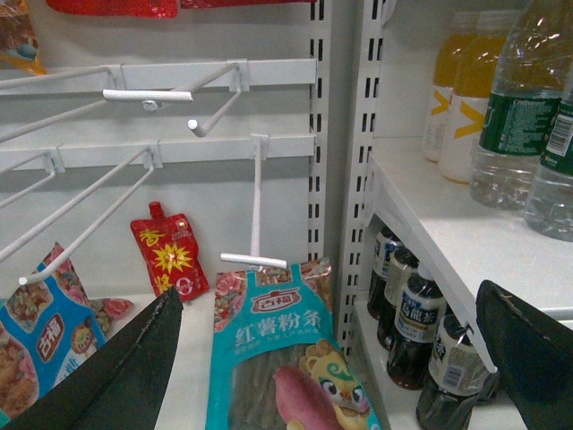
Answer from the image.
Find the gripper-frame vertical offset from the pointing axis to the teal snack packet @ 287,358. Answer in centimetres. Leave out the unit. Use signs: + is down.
29.8
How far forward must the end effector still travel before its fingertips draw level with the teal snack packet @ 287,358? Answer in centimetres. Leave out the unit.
22.2
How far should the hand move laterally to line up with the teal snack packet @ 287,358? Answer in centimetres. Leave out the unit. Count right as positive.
-1.7
